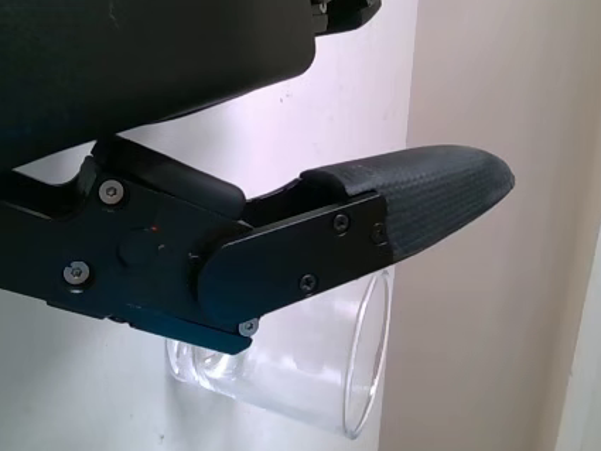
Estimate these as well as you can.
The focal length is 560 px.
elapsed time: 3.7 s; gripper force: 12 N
(1) Along the viewing direction, how far away is point (415, 120)? Reply in plain English.
Solution: Estimated at 63.0 centimeters.
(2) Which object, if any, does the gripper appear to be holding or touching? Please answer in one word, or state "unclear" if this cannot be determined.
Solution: Unclear
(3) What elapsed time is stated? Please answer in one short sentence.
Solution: The stated elapsed time is 3.7 s.
(4) Which is closer: point (450, 258), the cup at (301, 356)? Reply in plain English.
Solution: The cup at (301, 356) is the nearer one.
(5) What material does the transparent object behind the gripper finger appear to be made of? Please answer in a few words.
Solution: Clear glass or plastic
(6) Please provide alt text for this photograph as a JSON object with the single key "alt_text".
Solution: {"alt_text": "A black robotic gripper finger in front of a clear, empty cup lying sideways in the frame against a pale surface."}
